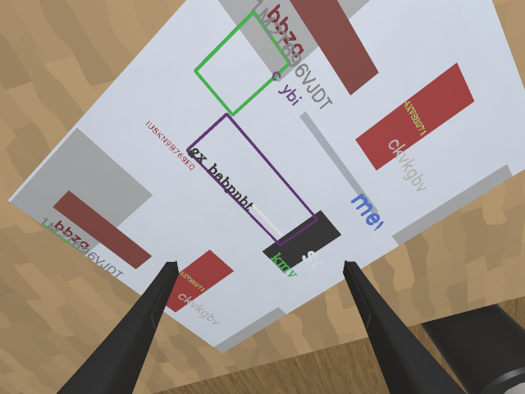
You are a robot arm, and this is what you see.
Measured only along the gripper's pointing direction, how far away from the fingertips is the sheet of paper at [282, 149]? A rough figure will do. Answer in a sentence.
Depth-wise, along the approach, the sheet of paper at [282, 149] lies in front of the fingers by 8 centimeters.
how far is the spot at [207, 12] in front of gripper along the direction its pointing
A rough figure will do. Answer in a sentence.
Along where the gripper points, the separation between its tips and the spot at [207, 12] is 8 centimeters.
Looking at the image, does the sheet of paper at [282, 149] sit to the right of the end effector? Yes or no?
Yes.
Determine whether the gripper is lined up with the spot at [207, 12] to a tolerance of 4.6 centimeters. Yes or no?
No.
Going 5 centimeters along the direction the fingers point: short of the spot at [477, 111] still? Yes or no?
Yes.
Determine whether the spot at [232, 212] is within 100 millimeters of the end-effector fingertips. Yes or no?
Yes.
